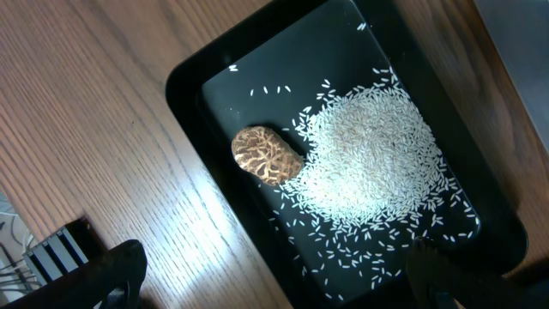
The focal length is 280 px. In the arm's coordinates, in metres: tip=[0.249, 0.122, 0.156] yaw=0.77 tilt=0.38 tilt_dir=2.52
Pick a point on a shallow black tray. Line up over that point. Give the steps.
Shallow black tray: at (214, 107)
Spot straight below the gripper: (287, 179)
Gap right in the image ≈ -0.070 m
Gap up in the image ≈ 0.063 m
Image right, in the arm's axes = (cos(yaw), sin(yaw)) = (cos(0.77), sin(0.77)) = (0.718, 0.696)
Image up, in the arm's axes = (-sin(yaw), cos(yaw)) = (-0.696, 0.718)
Move = gap right * image right + gap up * image up = -0.070 * (0.718, 0.696) + 0.063 * (-0.696, 0.718) = (-0.094, -0.003) m
New position = tip + move = (0.249, 0.122) + (-0.094, -0.003) = (0.155, 0.119) m
Length of the move = sqrt((-0.094)^2 + (-0.003)^2) = 0.094 m
Lined up to begin with (within 0.02 m)? 0.094 >= 0.02, so no
